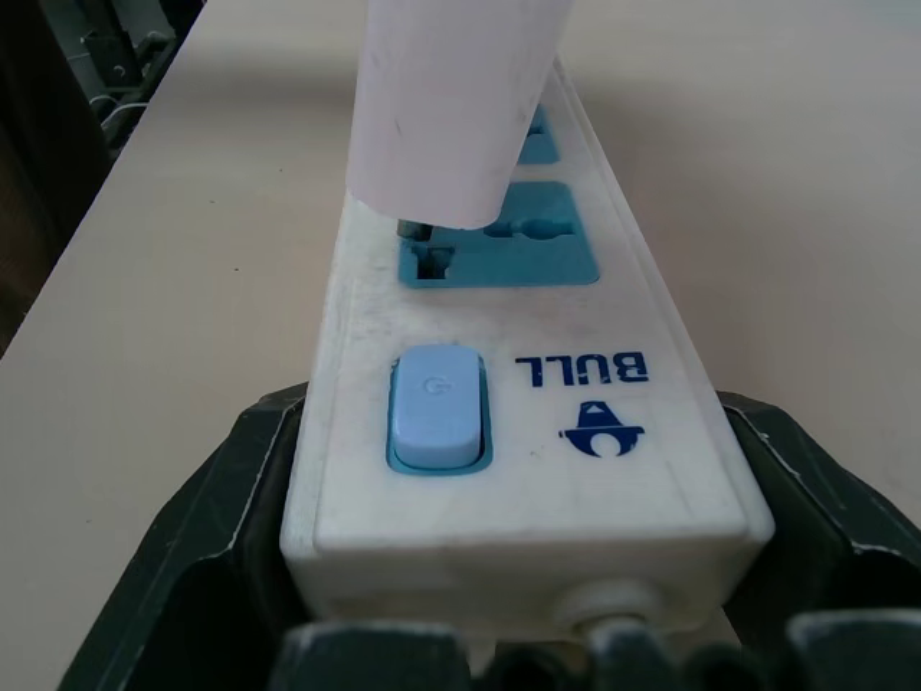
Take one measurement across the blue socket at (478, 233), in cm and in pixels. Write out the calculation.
Actual size ≈ 3.2 cm
Opposite edges: (399, 233), (584, 233)
Apparent size = 584 - 399 = 185 px
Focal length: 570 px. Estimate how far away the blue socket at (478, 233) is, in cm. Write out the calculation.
Depth = focal length · actual size / apparent size = 570 · 3.2 / 185 = 9.9 cm
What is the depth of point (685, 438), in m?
0.07
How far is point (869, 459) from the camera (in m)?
0.12
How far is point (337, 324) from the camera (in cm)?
8.3
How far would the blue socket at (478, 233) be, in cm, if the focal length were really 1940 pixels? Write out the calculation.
Depth = focal length · actual size / apparent size = 1940 · 3.2 / 185 = 33.6 cm
